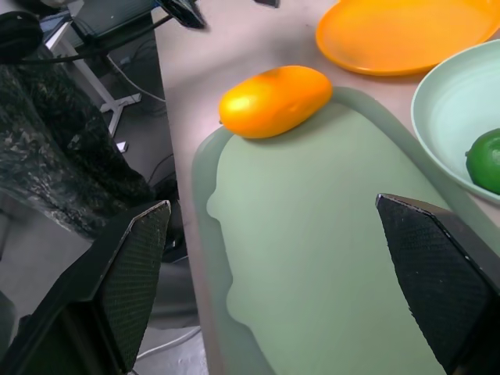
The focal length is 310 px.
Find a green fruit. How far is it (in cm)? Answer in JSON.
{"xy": [483, 156], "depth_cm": 19.1}
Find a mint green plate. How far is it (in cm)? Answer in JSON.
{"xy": [455, 107], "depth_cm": 26.0}
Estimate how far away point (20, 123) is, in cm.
62.6
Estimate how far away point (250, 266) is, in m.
0.238
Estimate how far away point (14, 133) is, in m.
0.615
